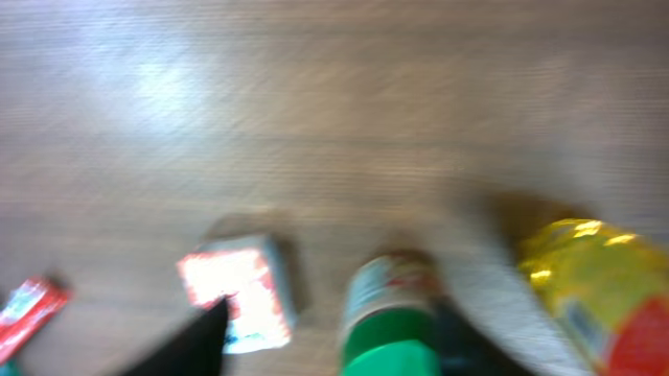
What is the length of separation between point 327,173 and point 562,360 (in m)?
0.203

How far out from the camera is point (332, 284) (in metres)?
0.232

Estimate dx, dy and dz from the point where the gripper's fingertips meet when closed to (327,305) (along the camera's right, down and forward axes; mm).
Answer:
(-2, 48, 143)

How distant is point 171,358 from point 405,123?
0.168 metres

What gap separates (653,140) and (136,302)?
0.353 meters

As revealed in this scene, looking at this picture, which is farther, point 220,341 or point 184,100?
point 184,100

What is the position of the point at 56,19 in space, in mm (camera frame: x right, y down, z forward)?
(-167, -103, 205)

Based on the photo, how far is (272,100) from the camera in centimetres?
20.2

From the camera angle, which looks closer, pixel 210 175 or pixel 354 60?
pixel 354 60

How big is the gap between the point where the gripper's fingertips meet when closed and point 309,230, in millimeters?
129

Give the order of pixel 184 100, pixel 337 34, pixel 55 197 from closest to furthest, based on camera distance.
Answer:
pixel 337 34 → pixel 184 100 → pixel 55 197

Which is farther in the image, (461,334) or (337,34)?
(337,34)

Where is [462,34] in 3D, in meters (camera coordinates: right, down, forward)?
(0.070, -0.081, 0.180)

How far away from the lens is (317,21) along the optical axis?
0.187m

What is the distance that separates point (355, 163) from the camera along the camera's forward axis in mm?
207

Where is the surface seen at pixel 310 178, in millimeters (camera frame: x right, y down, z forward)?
(-13, -6, 213)

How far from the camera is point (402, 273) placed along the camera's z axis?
0.183 m

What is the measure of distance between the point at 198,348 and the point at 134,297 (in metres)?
0.235

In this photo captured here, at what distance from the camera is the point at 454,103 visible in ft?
0.623

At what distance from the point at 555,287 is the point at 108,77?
0.945 feet

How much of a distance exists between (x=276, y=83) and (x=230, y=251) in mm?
105

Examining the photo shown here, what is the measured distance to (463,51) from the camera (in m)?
0.182

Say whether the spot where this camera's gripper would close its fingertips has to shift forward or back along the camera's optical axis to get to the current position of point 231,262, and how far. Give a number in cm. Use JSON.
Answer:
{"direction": "forward", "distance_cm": 11.1}

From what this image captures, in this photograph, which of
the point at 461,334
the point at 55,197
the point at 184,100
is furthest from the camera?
the point at 55,197

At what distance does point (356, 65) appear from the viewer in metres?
0.191

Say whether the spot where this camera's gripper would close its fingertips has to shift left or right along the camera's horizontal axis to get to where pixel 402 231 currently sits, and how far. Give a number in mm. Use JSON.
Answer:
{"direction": "right", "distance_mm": 46}

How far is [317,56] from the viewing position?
0.192m
